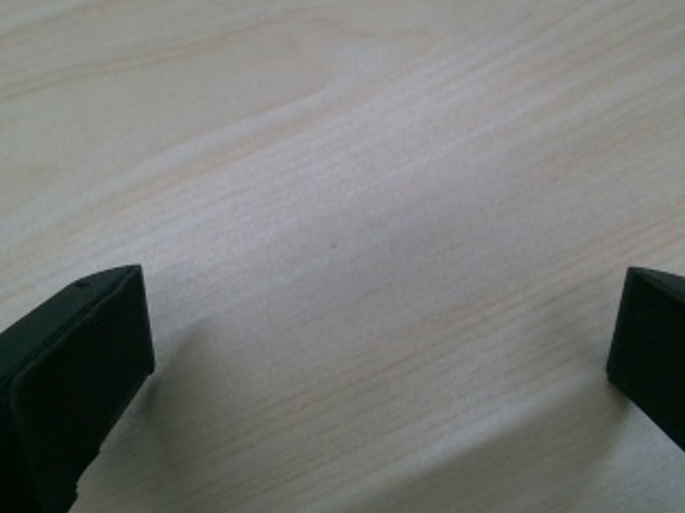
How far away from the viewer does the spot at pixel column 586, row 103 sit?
Its depth is about 12.2 centimetres.
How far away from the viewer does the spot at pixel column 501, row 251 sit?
Its depth is about 10.8 centimetres.
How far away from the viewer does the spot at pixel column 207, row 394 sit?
Its depth is about 9.8 centimetres.
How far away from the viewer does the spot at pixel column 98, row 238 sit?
Its depth is about 11.2 centimetres.
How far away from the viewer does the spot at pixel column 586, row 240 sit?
Its depth is about 10.8 centimetres.
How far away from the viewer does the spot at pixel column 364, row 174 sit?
Its depth is about 11.6 centimetres.
